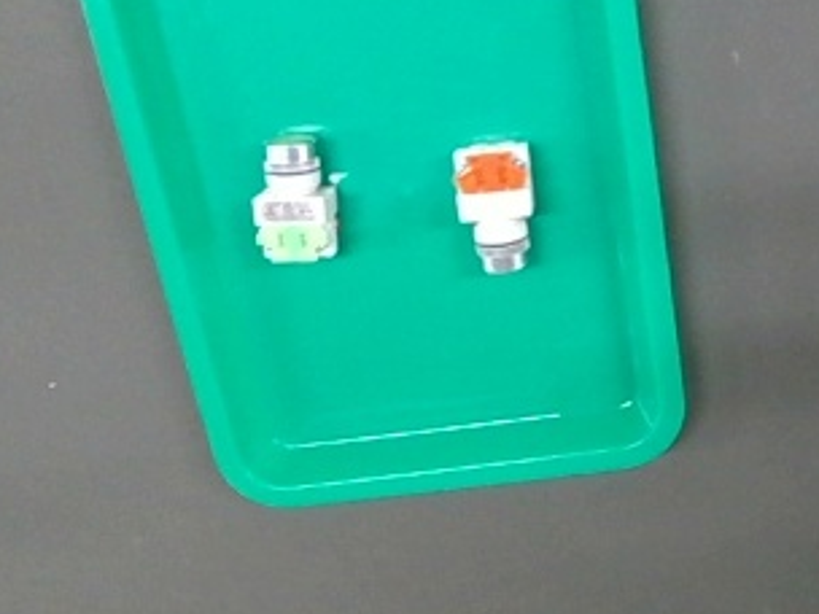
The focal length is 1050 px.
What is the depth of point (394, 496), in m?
0.621
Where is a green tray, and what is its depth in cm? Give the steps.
Pixel: (408, 1)
Edge pixels: (147, 218), (651, 127)
Apparent size = √((651 − 147)² + (218 − 127)²) = 512 px
Actual size ≈ 26.1 cm
Distance from the camera = focal length × actual size / apparent size = 1050 × 26.1 / 512 = 53.5 cm
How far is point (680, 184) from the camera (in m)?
0.547
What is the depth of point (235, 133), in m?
0.548
